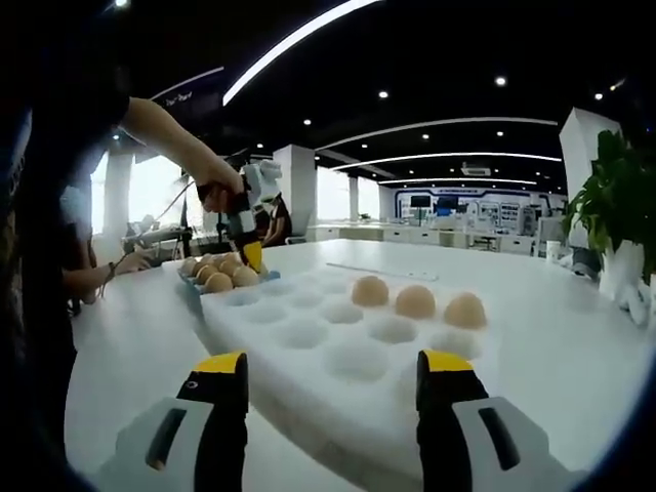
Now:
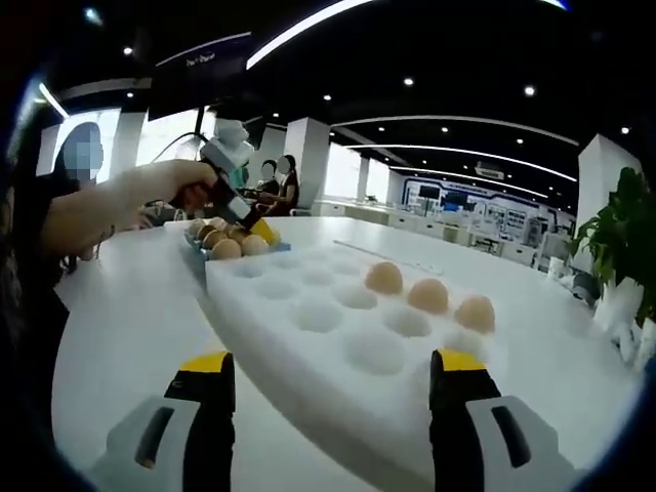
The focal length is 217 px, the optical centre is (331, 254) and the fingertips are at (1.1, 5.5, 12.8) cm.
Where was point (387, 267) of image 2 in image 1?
[371, 281]
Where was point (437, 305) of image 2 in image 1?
[423, 310]
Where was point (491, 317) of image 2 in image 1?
[481, 312]
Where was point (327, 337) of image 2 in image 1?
[313, 353]
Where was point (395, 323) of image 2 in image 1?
[380, 332]
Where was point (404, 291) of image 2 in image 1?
[390, 301]
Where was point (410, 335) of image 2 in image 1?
[395, 342]
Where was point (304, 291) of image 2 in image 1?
[293, 313]
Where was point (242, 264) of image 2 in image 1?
[234, 295]
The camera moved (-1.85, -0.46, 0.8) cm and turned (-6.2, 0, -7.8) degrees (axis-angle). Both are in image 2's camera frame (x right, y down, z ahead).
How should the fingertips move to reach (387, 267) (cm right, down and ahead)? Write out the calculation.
Same point in image 1: (371, 281)
Lens distortion: small
Without the rotation = (371, 281) rotated by (6.2, 0, 7.8) degrees = (368, 263)
Parallax in x = 368 − 387 = -19 px
Pixels from centre = 368 − 331 = 37 px
Depth = (focal length × move right − pixels from centre × move ahead) ÷ parallax = (217 × (-1.85) − 37 × 0.8) ÷ (-19) = (-401.45 − 29.6) ÷ (-19) = -431.05 ÷ (-19) = 22.7 cm
Right of the camera = (x − centre x) × depth ÷ focal length = (387 − 331) × 22.7 ÷ 217 = 5.9 cm
Down from the camera = (y − centre y) × depth ÷ focal length = (267 − 254) × 22.7 ÷ 217 = 1.4 cm
From the fingertips = (right, down, depth) − fingertips = (5.9, 1.4, 22.7) − (1.1, 5.5, 12.8) = (4.8, -4.1, 9.9) cm
Between the fingers? no
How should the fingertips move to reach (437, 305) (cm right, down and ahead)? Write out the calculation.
Same point in image 1: (423, 310)
Lens distortion: too large to triangulate
Depth by eye ≈ 17.9 cm
Right of the camera ≈ 9.7 cm
Down from the camera ≈ 4.8 cm
From the fingertips = (right, down, depth) − fingertips = (9.7, 4.8, 17.9) − (1.1, 5.5, 12.8) = (8.6, -0.7, 5.1) cm
Between the fingers? no
